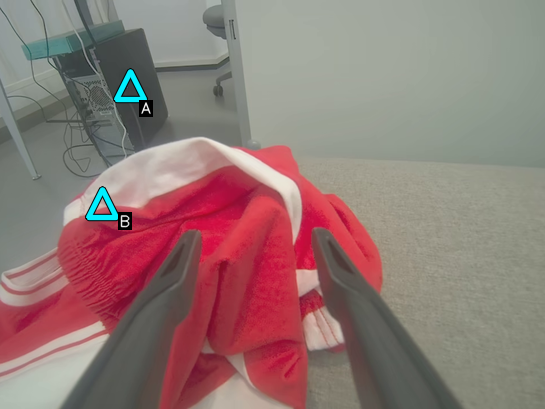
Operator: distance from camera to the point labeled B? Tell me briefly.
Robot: Estimated at 0.144 m.
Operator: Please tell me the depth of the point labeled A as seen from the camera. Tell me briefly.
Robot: Estimated at 1.189 m.
